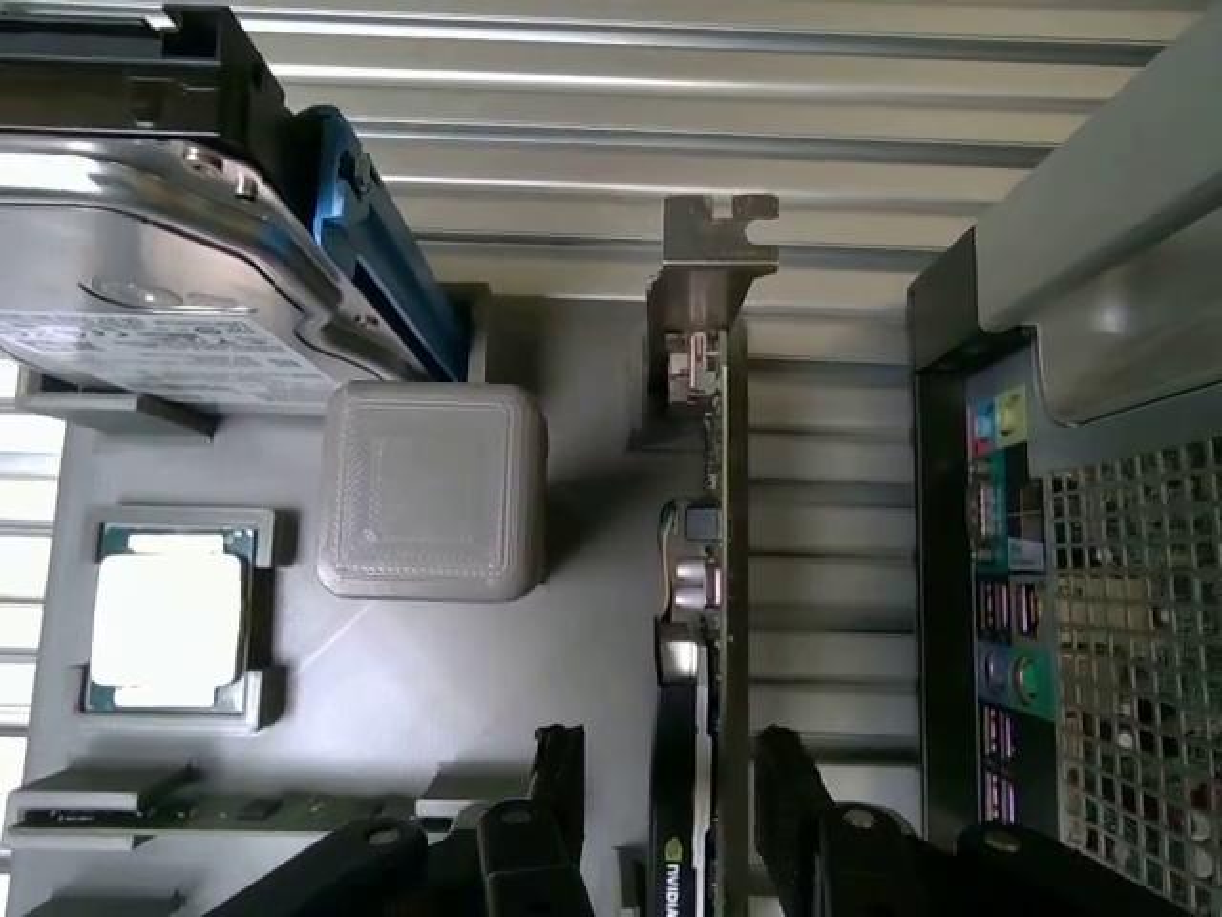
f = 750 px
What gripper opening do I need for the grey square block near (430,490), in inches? 1.1 in
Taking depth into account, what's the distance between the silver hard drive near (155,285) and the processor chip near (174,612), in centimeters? They're about 12.5 cm apart.
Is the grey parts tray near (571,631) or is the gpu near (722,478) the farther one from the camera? That would be the grey parts tray.
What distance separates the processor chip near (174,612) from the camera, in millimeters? 217 mm or so.
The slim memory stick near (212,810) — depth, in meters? It's roughly 0.211 m from the lens.
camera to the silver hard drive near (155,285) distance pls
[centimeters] About 12.8 cm from the camera.
